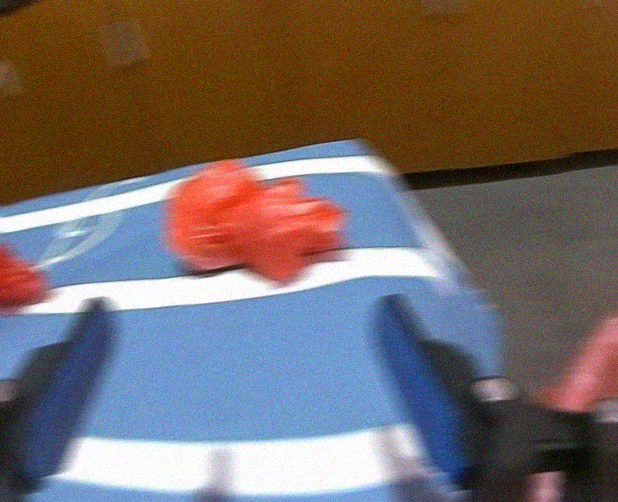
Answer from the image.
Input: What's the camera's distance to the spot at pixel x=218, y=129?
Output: 1.051 meters from the camera.
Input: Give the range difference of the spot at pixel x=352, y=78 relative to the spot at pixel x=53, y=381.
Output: The spot at pixel x=352, y=78 is farther by 0.884 meters.
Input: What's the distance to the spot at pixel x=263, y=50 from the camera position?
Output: 0.917 meters.
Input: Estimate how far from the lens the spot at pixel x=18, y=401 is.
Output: Roughly 0.067 meters from the viewpoint.
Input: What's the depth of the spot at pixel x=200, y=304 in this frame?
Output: Roughly 0.281 meters.
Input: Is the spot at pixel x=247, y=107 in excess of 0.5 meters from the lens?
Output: yes
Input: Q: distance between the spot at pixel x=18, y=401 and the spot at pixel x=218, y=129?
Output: ~1.054 meters
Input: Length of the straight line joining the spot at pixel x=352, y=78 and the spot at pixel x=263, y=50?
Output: Estimated: 0.217 meters.
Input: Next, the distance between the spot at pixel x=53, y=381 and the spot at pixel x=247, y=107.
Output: Estimated: 1.014 meters.
